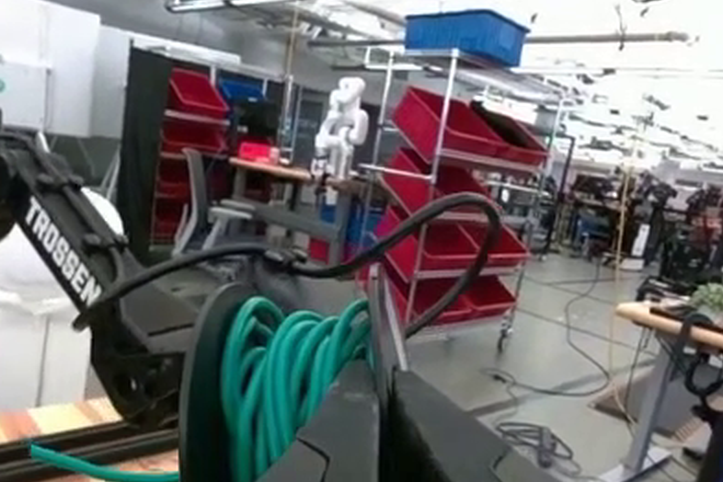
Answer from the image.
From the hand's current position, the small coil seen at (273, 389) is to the left.
